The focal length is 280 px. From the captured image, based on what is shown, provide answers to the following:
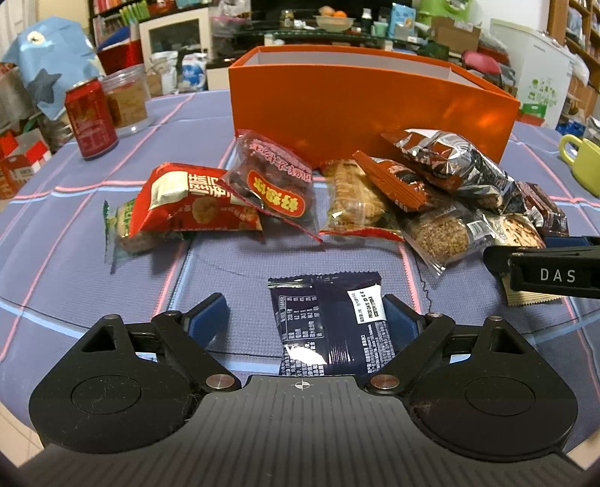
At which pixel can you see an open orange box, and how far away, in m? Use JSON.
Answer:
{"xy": [368, 112], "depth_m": 0.224}

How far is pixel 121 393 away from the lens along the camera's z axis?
5.0 cm

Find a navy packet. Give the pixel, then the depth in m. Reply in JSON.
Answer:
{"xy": [330, 322], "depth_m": 0.150}

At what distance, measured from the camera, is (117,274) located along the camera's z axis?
17.4 centimetres

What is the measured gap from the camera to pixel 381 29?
1.230 m

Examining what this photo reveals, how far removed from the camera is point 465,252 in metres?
0.176

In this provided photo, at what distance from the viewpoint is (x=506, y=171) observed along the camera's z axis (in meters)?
0.297

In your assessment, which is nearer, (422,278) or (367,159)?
(422,278)

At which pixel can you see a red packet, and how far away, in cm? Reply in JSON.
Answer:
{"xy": [195, 202], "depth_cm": 17.8}

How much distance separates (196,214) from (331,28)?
5.178 feet

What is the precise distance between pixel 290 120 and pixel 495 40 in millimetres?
1920

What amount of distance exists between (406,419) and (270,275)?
0.454 ft

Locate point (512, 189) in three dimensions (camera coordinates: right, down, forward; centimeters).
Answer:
(17.1, -3.7, 18.5)

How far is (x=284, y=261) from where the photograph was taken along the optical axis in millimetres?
188

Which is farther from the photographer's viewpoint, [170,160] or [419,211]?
[170,160]

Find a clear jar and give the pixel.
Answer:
(128, 97)

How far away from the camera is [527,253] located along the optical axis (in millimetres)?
122

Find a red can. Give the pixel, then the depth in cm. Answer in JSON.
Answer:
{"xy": [90, 118], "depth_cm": 27.4}

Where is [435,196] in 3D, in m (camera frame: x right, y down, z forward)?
(0.095, -0.028, 0.190)

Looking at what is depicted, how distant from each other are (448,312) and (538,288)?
62mm

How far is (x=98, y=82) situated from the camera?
0.265m

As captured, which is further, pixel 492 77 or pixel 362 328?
pixel 492 77
